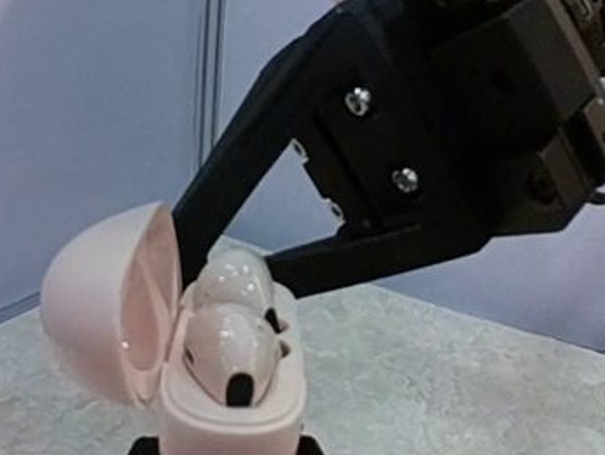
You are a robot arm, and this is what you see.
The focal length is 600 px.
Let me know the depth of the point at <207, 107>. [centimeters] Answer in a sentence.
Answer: Seen from the camera, the point at <207, 107> lies at a depth of 99.6 cm.
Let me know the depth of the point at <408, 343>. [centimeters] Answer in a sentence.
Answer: Seen from the camera, the point at <408, 343> lies at a depth of 74.8 cm.
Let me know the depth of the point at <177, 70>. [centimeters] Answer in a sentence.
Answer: Seen from the camera, the point at <177, 70> lies at a depth of 91.1 cm.
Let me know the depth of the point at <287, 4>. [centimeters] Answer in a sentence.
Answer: Seen from the camera, the point at <287, 4> lies at a depth of 88.0 cm.
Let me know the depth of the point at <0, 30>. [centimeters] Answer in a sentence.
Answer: Seen from the camera, the point at <0, 30> lies at a depth of 59.1 cm.
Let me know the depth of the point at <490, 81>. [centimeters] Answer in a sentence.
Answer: Seen from the camera, the point at <490, 81> lies at a depth of 12.5 cm.
